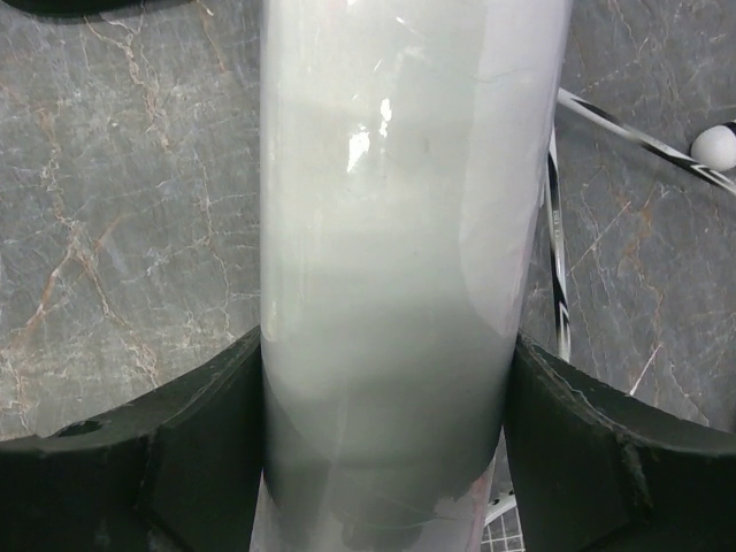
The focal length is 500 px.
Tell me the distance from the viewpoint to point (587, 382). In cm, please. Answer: About 9.6 cm.
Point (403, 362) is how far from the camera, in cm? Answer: That's 9.7 cm.
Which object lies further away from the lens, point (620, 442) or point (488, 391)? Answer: It's point (488, 391).
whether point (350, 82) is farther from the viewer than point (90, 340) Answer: nope
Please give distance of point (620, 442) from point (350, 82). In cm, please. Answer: It comes to 6.9 cm.
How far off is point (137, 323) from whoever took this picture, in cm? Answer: Roughly 24.5 cm.
